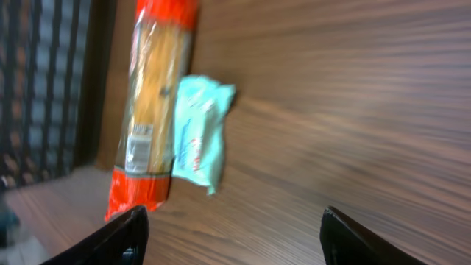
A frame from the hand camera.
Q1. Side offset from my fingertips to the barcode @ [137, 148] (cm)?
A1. Just about 11.3 cm left.

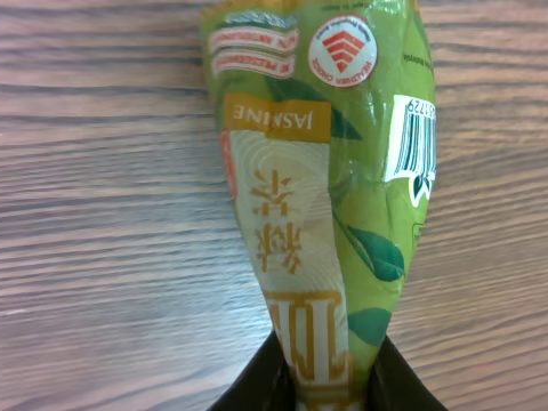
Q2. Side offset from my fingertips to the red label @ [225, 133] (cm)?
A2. Just about 2.0 cm left.

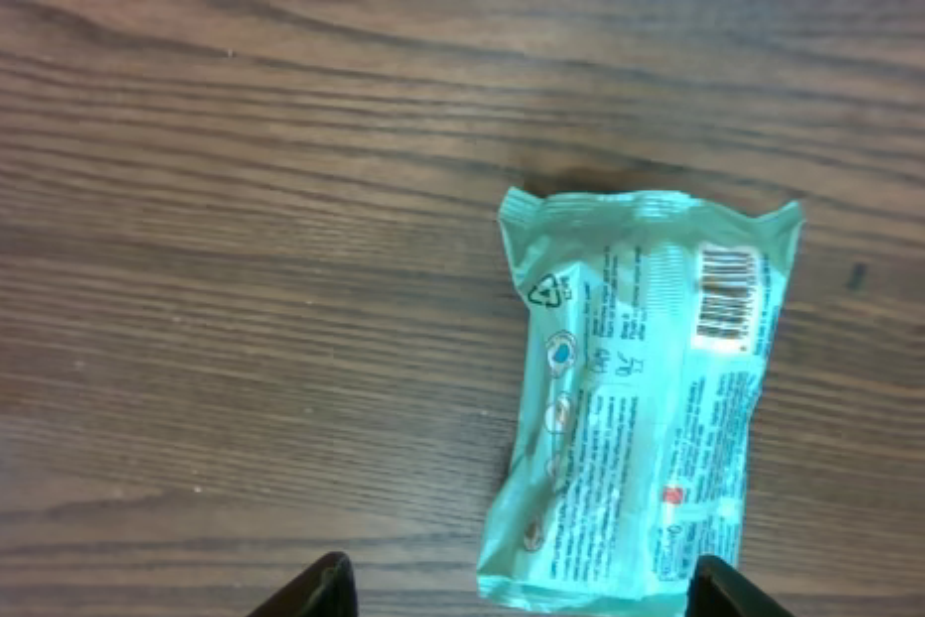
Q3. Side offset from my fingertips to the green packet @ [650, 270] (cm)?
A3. Just about 2.9 cm right.

